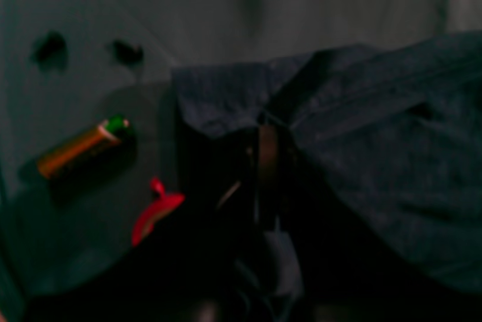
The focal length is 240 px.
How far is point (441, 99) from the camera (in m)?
0.171
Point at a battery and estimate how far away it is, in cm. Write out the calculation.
Position in the image: (110, 134)
Endpoints: (39, 172), (130, 123)
Size in pixels = √((130 − 39)² + (172 − 123)²) = 103 px
Physical size ≈ 5.6 cm
Distance from the camera = focal length × physical size ÷ size in pixels = 240 × 5.6 ÷ 103 = 13.0 cm
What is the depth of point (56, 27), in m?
0.130
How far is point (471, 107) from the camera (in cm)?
17.9
